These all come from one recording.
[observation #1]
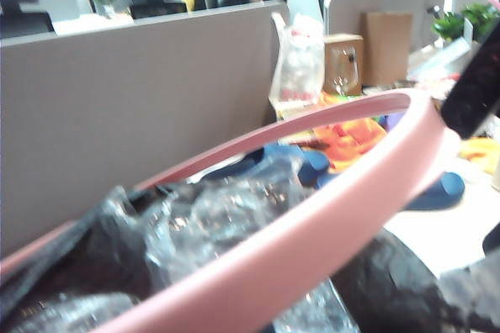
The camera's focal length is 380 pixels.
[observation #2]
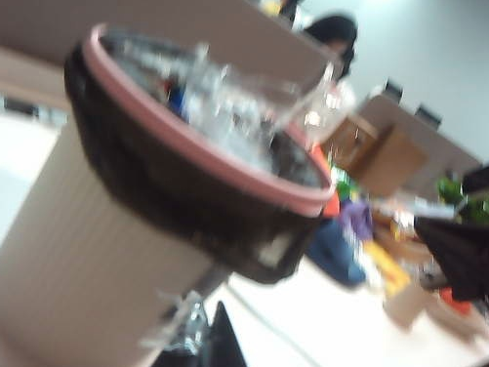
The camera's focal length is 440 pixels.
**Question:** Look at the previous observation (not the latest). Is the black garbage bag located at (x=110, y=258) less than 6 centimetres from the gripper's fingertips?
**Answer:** Nope

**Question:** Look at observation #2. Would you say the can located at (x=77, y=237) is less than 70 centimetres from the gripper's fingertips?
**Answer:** Yep

